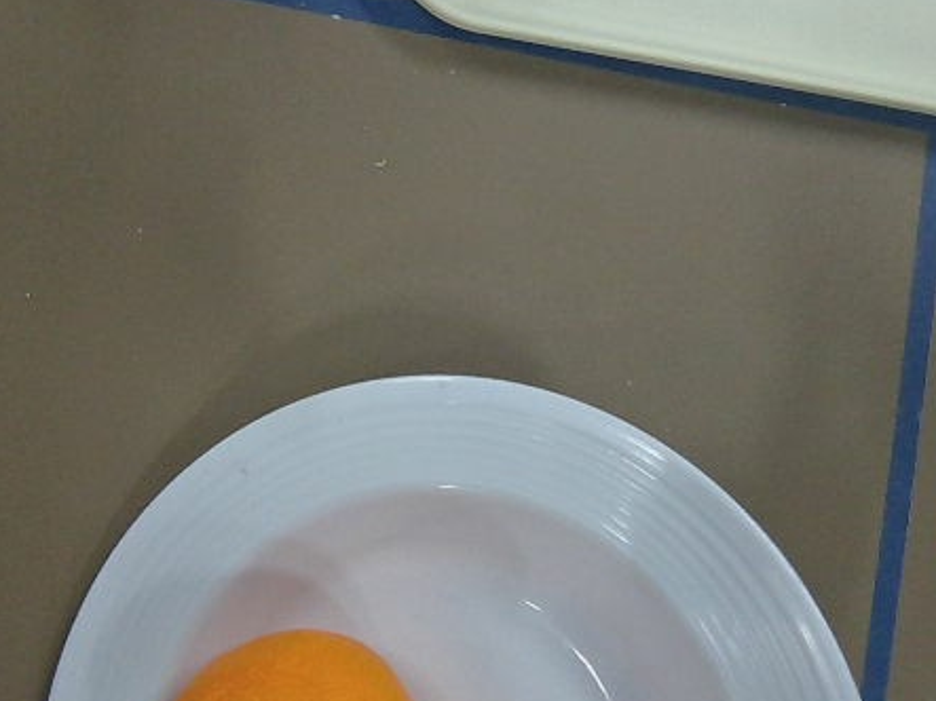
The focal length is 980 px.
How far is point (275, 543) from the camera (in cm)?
28.1
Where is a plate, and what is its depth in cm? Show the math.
Pixel: (622, 668)
Edge pixels: (75, 621), (822, 621)
Size in pixels = 822 - 75 = 747 px
Physical size ≈ 22.7 cm
Distance = focal length * physical size / size in pixels = 980 * 22.7 / 747 = 29.8 cm
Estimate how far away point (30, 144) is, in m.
0.284
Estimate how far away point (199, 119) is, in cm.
29.3
